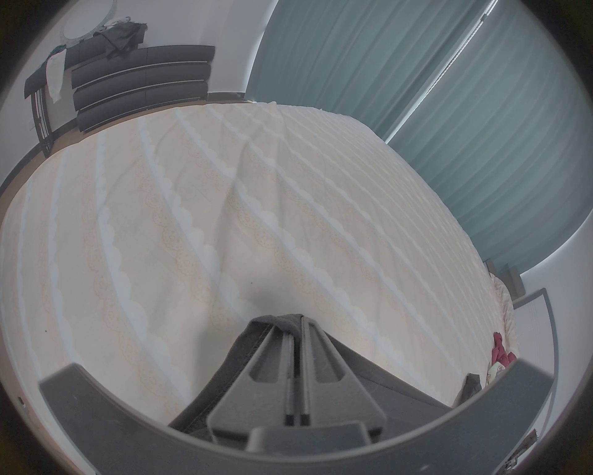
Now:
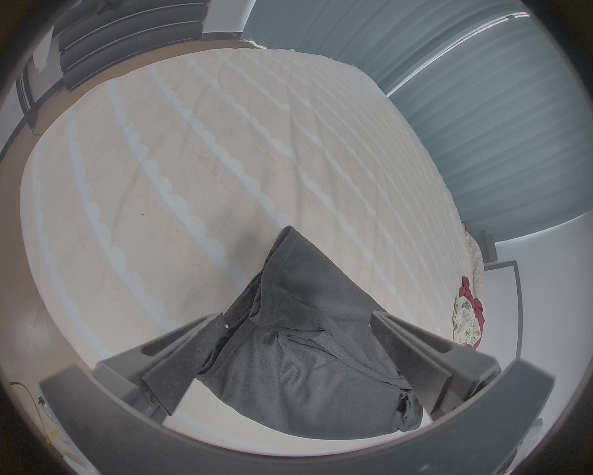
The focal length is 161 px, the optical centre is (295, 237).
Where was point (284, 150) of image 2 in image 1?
[204, 249]
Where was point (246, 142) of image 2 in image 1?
[148, 241]
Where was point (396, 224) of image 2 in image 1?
[409, 327]
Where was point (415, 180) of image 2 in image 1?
[431, 238]
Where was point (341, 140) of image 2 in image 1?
[318, 210]
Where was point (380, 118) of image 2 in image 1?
[379, 168]
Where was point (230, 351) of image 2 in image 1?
out of view
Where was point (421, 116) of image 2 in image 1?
[423, 157]
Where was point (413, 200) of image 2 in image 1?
[432, 271]
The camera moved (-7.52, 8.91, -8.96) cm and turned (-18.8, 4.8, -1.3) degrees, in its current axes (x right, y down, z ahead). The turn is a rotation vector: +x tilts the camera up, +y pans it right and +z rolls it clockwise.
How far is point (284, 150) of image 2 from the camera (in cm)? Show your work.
In image 1: (204, 249)
Lens distortion: too large to triangulate
Depth ≈ 20.8 cm
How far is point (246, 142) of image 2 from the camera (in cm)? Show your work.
In image 1: (148, 241)
Lens distortion: too large to triangulate
Depth ≈ 18.5 cm
